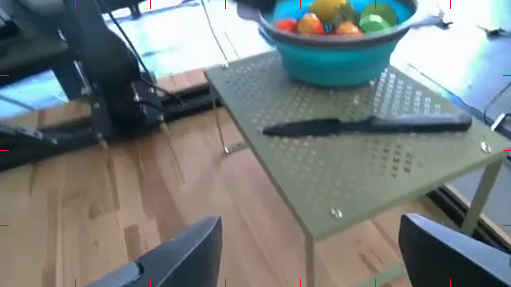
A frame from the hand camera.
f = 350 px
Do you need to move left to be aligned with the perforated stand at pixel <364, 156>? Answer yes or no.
No
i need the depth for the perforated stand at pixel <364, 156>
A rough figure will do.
Approximately 35 centimeters
